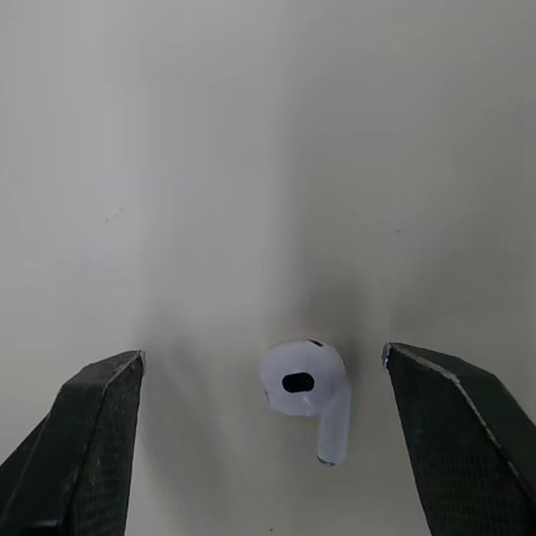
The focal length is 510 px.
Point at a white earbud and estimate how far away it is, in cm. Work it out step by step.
Pixel: (305, 379)
Edge pixels: (283, 413), (351, 391)
Apparent size = sqrt((351 - 283)^2 + (413 - 391)^2) = 71 px
Real size: about 1.4 cm
Depth = focal length * real size / apparent size = 510 * 1.4 / 71 = 10.1 cm
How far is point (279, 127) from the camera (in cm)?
8.8
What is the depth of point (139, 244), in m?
0.10
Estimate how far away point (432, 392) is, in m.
0.08
